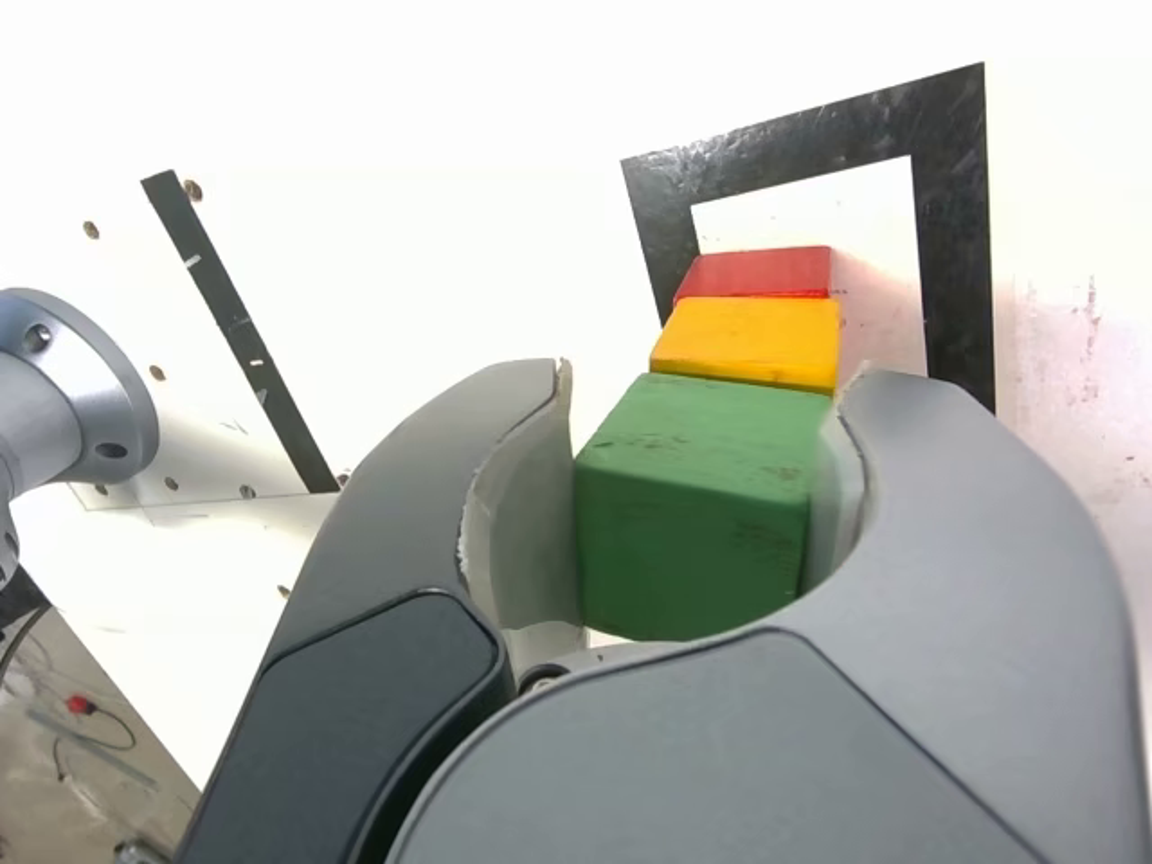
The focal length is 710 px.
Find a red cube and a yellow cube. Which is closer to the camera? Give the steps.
Red cube: pixel (756, 274), depth: about 19.6 cm
Yellow cube: pixel (747, 344), depth: about 15.6 cm
Depths: 15.6 < 19.6
Answer: yellow cube
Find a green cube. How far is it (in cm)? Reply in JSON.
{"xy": [693, 506], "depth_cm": 11.0}
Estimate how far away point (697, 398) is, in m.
0.135
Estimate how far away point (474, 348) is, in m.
0.265
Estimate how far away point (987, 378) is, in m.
0.211
